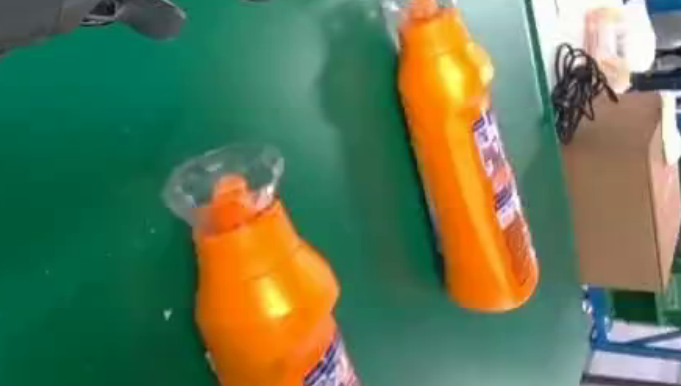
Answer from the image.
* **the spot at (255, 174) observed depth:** 0.34 m.
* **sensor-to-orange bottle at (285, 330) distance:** 0.33 m.
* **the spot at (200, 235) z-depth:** 0.33 m.
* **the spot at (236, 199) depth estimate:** 0.33 m.
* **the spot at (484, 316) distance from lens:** 0.68 m.
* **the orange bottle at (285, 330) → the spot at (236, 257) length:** 0.04 m.
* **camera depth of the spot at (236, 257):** 0.33 m.
